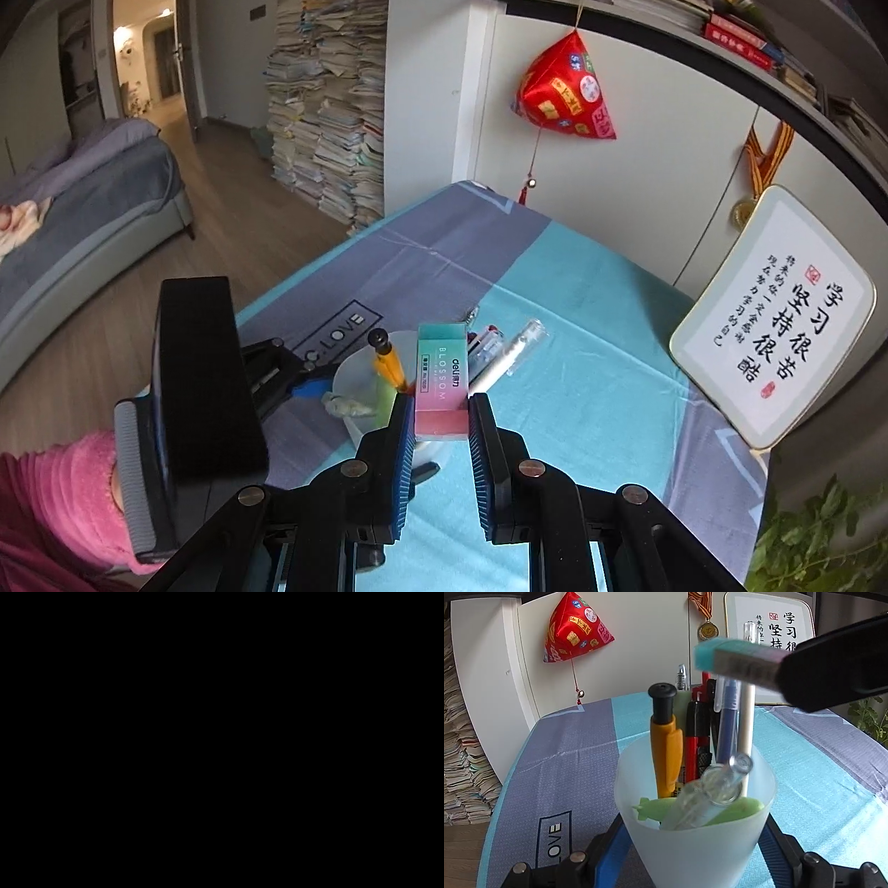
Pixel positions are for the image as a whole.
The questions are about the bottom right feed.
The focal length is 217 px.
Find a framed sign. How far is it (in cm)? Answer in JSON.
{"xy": [767, 630], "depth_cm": 35.1}
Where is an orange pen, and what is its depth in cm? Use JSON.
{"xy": [665, 746], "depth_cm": 7.8}
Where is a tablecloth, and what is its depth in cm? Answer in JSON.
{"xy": [819, 782], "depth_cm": 21.8}
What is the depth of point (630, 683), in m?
0.611
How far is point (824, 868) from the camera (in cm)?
6.2
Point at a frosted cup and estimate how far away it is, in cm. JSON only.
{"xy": [696, 845], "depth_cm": 7.9}
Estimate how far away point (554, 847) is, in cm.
14.9
